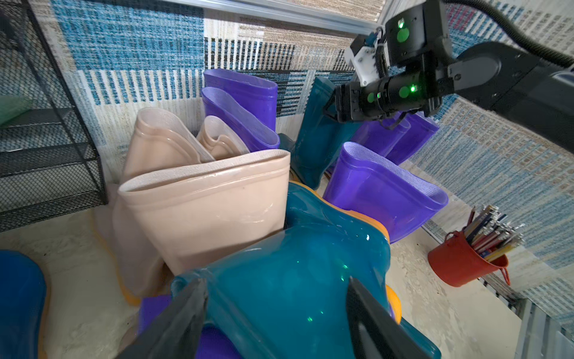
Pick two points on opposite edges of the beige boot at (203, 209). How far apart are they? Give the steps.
True size ≈ 15.2 cm
Opposite edges: (143, 230), (287, 182)
Size in the image = sqrt((287 - 143)^2 + (230 - 182)^2) = 152 px
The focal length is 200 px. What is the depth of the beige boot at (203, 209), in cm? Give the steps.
Depth = focal length * true size / size in the image = 200 * 15.2 / 152 = 20.0 cm
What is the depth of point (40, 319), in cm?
29.0
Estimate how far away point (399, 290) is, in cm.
46.9
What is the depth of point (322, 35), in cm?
56.6
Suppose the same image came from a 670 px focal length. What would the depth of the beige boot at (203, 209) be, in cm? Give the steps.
Depth = focal length * true size / size in the image = 670 * 15.2 / 152 = 67.0 cm
